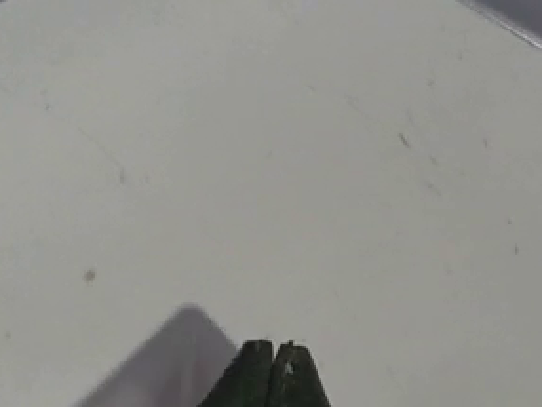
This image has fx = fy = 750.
* **deeper of the spot at pixel column 529, row 368 and the spot at pixel column 177, row 130:** The spot at pixel column 177, row 130.
* **camera depth of the spot at pixel column 522, row 320:** 0.44 m.
* **viewer distance to the spot at pixel column 447, row 194:** 0.50 m.
* **the spot at pixel column 356, row 288 depth from viewpoint:** 0.45 m.
* **viewer distance to the spot at pixel column 360, row 305:** 0.44 m.
* **the spot at pixel column 271, row 278 distance to camera:** 0.44 m.
* **Distance (the spot at pixel column 529, row 368, the spot at pixel column 271, row 278):** 0.16 m.
